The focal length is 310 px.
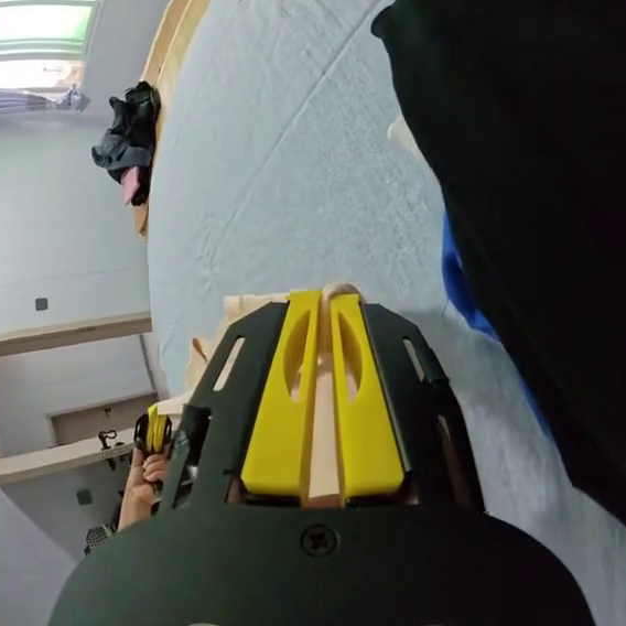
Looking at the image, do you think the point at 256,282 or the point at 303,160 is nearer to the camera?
the point at 303,160

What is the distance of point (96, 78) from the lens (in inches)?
83.16

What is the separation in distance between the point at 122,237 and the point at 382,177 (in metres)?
2.924

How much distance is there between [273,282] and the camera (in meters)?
0.183

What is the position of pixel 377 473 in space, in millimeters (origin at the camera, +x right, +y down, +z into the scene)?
(14, 35, 61)

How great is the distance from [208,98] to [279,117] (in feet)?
0.461

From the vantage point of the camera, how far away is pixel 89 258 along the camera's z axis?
2.203 metres

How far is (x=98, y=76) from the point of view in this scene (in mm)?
2104

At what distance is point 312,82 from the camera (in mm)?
137

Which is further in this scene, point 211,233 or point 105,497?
point 105,497

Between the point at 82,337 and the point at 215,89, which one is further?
the point at 82,337

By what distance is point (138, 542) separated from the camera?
43 millimetres

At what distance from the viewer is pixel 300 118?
0.483 feet

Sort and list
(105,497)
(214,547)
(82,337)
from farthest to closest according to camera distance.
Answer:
(82,337) → (105,497) → (214,547)

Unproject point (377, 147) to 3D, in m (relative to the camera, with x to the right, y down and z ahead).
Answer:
(0.026, -0.068, 0.114)

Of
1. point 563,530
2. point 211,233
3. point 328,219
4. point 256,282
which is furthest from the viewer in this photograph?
point 211,233

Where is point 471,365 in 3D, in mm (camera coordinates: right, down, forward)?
(54, 18, 96)

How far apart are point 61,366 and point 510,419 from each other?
10.198ft

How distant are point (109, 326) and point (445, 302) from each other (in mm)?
2648

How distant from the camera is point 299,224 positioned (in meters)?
0.158

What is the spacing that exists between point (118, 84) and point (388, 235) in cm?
383.6

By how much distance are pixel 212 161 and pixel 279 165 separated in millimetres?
111

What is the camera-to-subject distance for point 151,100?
147.2 cm
